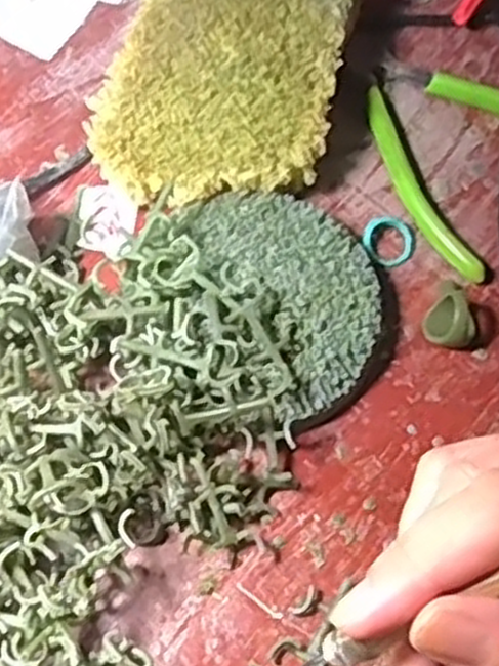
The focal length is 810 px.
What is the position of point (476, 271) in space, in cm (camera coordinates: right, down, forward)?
(9.7, -2.6, 35.3)

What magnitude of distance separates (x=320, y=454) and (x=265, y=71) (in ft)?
0.530

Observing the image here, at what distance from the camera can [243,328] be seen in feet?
1.028

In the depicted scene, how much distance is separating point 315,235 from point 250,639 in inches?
6.38

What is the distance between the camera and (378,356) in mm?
344

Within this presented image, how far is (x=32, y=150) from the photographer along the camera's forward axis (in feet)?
1.244

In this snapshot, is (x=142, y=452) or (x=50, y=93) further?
(x=50, y=93)

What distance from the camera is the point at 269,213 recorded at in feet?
1.135

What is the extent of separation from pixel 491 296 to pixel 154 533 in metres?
0.176

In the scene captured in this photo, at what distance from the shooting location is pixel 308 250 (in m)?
0.335

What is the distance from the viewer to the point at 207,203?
34.9 centimetres

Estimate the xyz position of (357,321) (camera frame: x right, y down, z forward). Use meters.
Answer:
(0.042, -0.004, 0.325)

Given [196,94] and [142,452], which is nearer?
[142,452]

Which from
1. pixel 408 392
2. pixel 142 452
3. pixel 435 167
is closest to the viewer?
pixel 142 452

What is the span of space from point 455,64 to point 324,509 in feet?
0.773

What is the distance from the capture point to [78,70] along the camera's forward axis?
0.401 m

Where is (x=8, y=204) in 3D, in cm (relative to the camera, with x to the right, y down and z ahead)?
(-9.2, -4.9, 30.7)

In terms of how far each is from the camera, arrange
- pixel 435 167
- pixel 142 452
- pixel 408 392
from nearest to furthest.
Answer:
pixel 142 452 → pixel 408 392 → pixel 435 167

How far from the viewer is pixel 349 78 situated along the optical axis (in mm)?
393

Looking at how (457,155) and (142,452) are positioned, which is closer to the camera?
(142,452)

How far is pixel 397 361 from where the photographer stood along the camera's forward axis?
34.3 cm

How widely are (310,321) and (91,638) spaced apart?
0.479 feet

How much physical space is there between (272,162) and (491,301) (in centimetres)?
11.2
